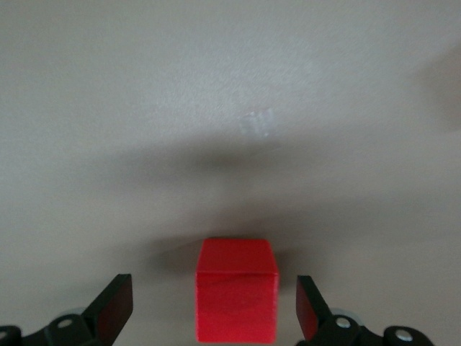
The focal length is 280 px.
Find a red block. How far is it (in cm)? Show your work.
Pixel: (238, 272)
Edge pixels: (195, 290), (277, 291)
Span in the image = √((277 - 195)² + (291 - 290)²) = 82 px
Physical span ≈ 4.5 cm
Depth = focal length · physical span / span in the image = 280 · 4.5 / 82 = 15.4 cm
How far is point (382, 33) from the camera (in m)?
0.174
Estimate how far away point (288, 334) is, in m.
0.218
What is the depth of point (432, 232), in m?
0.202
